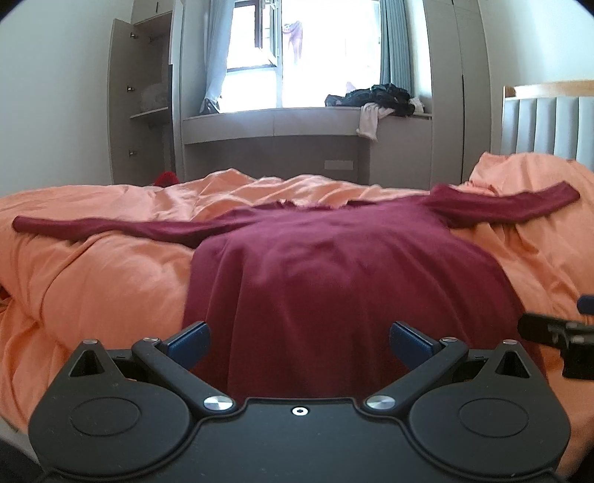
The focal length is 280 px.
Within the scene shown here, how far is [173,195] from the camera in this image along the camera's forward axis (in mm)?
776

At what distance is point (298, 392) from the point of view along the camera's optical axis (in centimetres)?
17.7

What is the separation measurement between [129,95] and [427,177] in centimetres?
242.9

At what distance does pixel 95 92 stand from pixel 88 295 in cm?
201.2

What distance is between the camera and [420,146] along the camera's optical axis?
1722mm

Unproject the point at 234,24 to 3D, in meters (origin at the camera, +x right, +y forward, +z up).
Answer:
(-0.665, 1.910, 2.253)

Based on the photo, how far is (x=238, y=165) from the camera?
2308 mm

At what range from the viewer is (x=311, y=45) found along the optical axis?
85.18 inches

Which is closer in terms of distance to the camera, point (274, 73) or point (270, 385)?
point (270, 385)

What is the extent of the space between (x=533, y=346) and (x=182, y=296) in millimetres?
359

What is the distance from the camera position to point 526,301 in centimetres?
25.1

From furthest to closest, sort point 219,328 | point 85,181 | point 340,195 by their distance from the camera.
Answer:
point 85,181, point 340,195, point 219,328

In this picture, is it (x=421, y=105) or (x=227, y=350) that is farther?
(x=421, y=105)

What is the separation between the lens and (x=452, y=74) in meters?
1.477

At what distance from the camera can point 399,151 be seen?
1.751m

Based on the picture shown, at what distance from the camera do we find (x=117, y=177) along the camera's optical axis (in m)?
1.713

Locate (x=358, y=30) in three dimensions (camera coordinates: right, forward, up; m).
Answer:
(0.557, 2.035, 2.271)

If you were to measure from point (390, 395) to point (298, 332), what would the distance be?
142mm

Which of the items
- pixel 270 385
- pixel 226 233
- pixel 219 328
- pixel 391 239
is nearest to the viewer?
pixel 270 385

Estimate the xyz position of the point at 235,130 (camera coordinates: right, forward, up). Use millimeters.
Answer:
(-477, 1775, 893)

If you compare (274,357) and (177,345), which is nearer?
(177,345)

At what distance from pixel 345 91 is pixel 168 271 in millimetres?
2552

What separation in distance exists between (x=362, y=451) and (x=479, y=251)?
342mm
